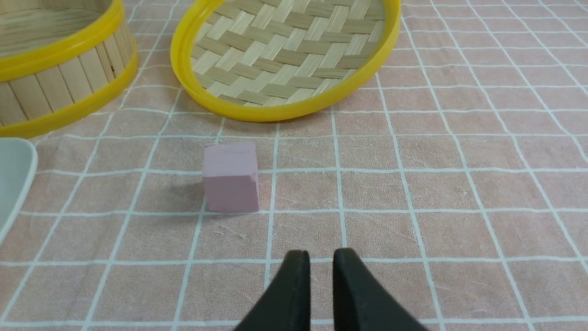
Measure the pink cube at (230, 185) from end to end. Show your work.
Real size ~ 4.8 cm
Edges: (229, 142), (231, 213)
Size in the image = sqrt((231 - 229)**2 + (213 - 142)**2) = 71 px
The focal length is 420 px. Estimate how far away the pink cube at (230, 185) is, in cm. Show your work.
Depth = focal length * real size / size in the image = 420 * 4.8 / 71 = 28.4 cm
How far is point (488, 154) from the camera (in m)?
0.328
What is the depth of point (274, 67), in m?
0.407
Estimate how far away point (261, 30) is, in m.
0.441
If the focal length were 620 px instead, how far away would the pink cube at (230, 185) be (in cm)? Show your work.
Depth = focal length * real size / size in the image = 620 * 4.8 / 71 = 41.9 cm
